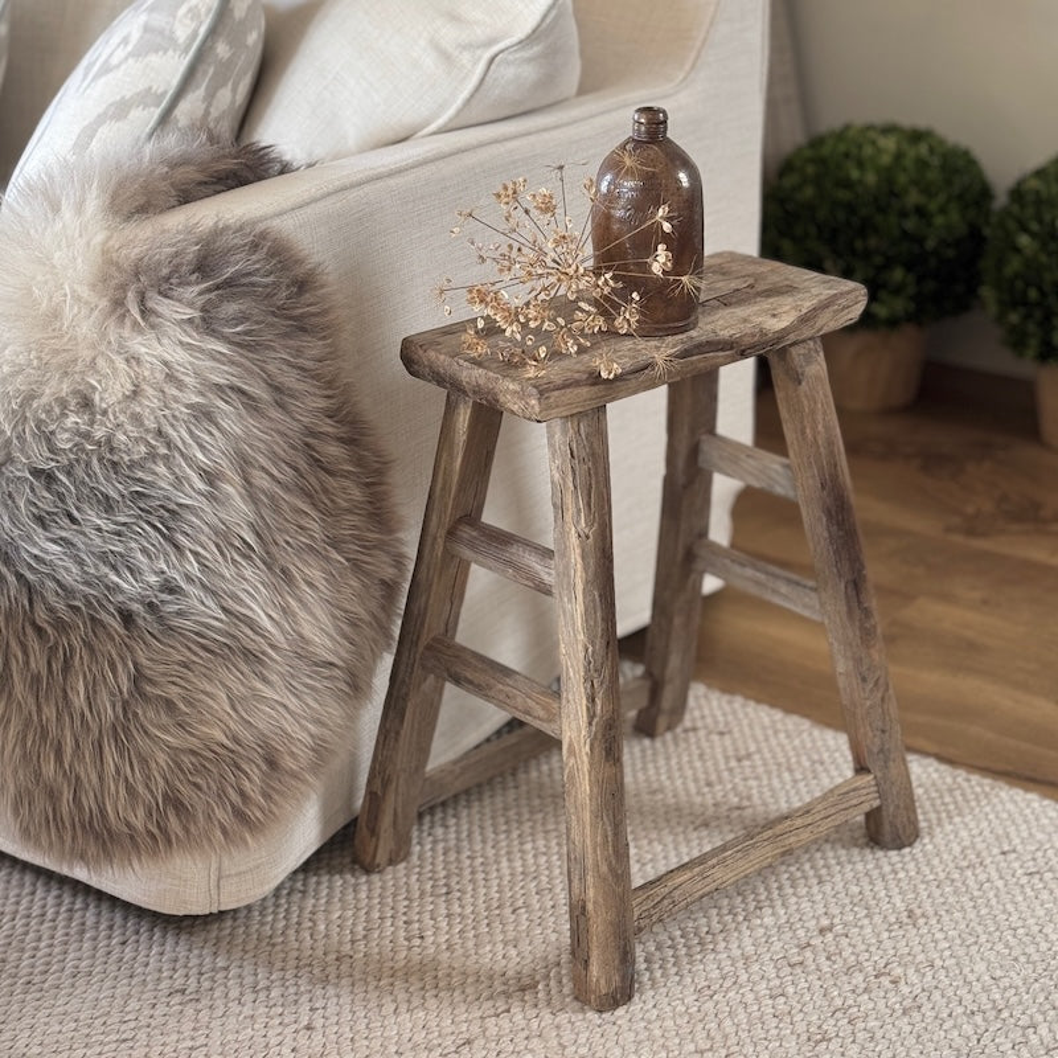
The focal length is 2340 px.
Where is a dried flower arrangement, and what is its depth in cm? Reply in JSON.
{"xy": [550, 277], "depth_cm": 192.3}
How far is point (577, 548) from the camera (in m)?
1.90
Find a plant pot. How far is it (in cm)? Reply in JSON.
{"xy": [876, 366], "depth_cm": 331.9}
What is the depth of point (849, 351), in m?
3.32
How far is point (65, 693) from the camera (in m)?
1.89
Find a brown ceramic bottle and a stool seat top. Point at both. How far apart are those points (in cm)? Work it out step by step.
Brown ceramic bottle: at (642, 226), depth ≈ 189.0 cm
Stool seat top: at (647, 363), depth ≈ 187.5 cm
Difference across the image ≈ 11.1 cm
Depth difference = 189.0 − 187.5 = 1.5 cm
Distance = √(difference across the image² + depth difference²) = √(11.1² + 1.5²) = 11.2 cm
